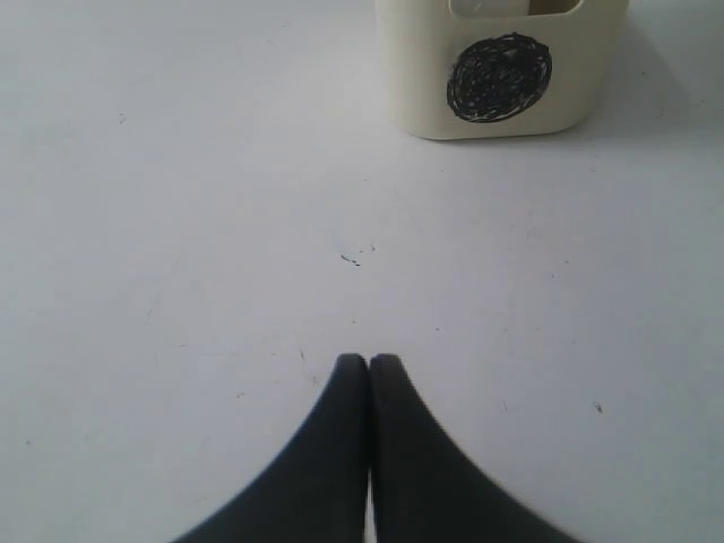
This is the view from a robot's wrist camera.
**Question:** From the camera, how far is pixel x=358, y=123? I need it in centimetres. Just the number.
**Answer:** 43.4

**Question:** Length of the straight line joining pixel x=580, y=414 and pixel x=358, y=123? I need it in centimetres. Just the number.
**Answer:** 27.2

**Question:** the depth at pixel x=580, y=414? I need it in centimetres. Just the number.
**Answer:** 24.3

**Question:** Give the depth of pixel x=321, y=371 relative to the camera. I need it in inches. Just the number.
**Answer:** 10.5

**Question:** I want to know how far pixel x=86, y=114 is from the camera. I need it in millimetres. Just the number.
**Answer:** 466

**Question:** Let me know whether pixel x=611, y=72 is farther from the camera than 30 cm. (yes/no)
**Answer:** Yes

